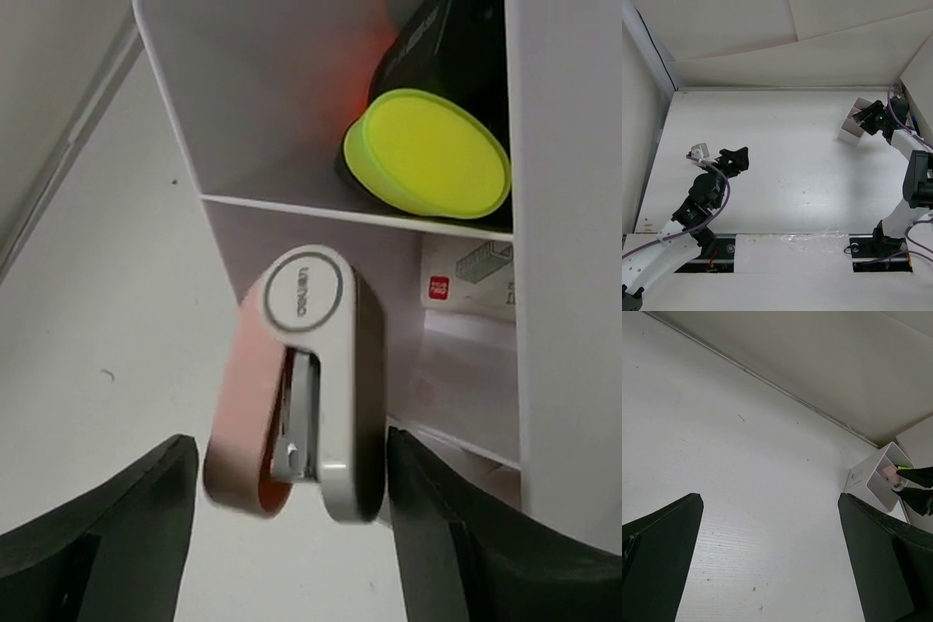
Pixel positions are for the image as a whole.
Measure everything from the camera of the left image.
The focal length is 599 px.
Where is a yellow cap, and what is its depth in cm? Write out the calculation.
Pixel: (428, 151)
Edge pixels: (361, 116), (502, 204)
Apparent size = √((502 - 361)² + (204 - 116)²) = 166 px
Physical size ≈ 2.7 cm
Distance = focal length × physical size / apparent size = 599 × 2.7 / 166 = 9.7 cm
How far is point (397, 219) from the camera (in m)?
0.117
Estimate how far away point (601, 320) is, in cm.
13.7
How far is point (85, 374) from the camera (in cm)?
51.9
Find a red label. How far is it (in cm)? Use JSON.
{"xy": [438, 287], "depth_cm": 22.3}
